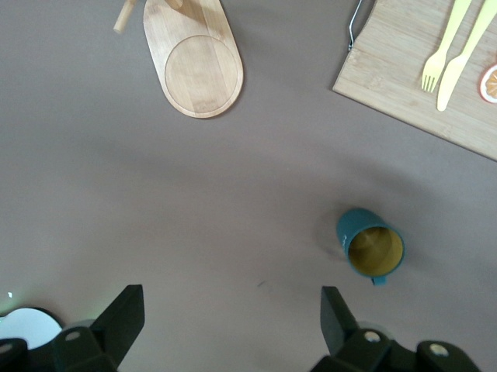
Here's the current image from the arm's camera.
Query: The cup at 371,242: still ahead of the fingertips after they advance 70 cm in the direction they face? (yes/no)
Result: No
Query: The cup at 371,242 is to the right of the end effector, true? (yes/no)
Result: Yes
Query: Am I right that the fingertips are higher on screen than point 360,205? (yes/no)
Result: No
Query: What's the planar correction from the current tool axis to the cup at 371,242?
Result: Right 21.3 cm and down 5.7 cm
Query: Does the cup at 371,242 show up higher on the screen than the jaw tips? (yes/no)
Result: Yes
